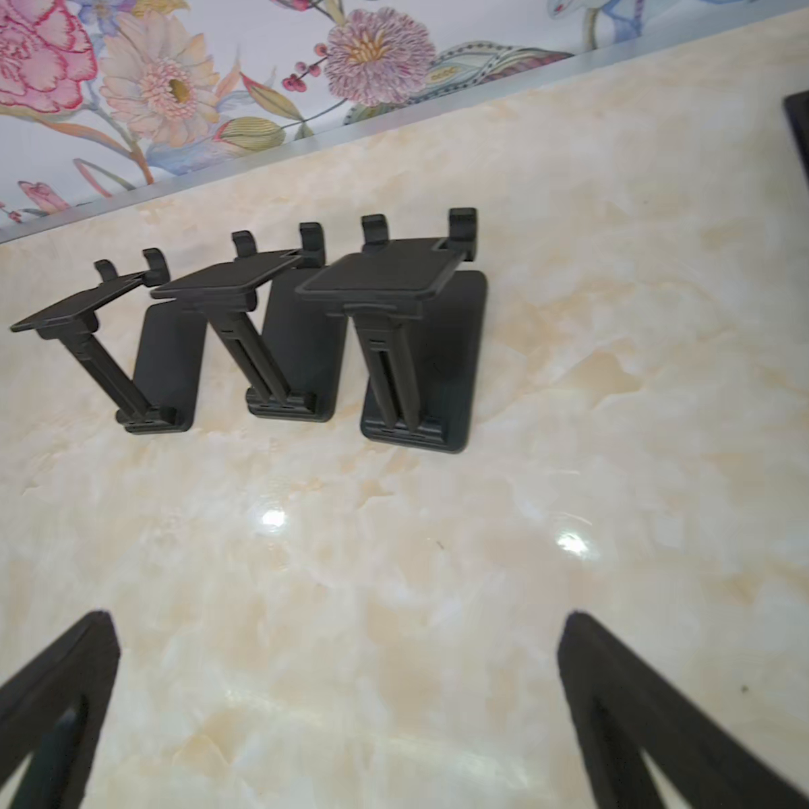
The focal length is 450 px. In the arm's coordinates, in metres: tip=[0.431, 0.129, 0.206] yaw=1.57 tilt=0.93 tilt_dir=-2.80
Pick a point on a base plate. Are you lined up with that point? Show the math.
Base plate: pixel (446, 332)
Where the gripper would land, going straight down: (481, 612)
Gap right in the image ~ -0.002 m
Gap up in the image ~ 0.158 m
Image right, in the arm's axes = (cos(yaw), sin(yaw)) = (cos(1.57), sin(1.57)) = (0.001, 1.000)
Image up, in the arm's axes = (-sin(yaw), cos(yaw)) = (-1.000, 0.001)
Move = gap right * image right + gap up * image up = -0.002 * (0.001, 1.000) + 0.158 * (-1.000, 0.001) = (-0.158, -0.002) m
Target = tip + move = (0.431, 0.129) + (-0.158, -0.002) = (0.273, 0.127) m
Distance to move = sqrt((-0.158)**2 + (-0.002)**2) = 0.158 m
Lined up (within 0.02 m)? 0.158 >= 0.02, so no
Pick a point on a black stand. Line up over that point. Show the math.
Black stand: pixel (154, 400)
Where the gripper would land, going straight down: (481, 612)
Gap right in the image ~ -0.256 m
Gap up in the image ~ 0.152 m
Image right, in the arm's axes = (cos(yaw), sin(yaw)) = (cos(1.57), sin(1.57)) = (0.001, 1.000)
Image up, in the arm's axes = (-sin(yaw), cos(yaw)) = (-1.000, 0.001)
Move = gap right * image right + gap up * image up = -0.256 * (0.001, 1.000) + 0.152 * (-1.000, 0.001) = (-0.152, -0.256) m
Target = tip + move = (0.431, 0.129) + (-0.152, -0.256) = (0.279, -0.127) m
Distance to move = sqrt((-0.152)**2 + (-0.256)**2) = 0.298 m
Already lined up (within 0.02 m)? 0.298 >= 0.02, so no
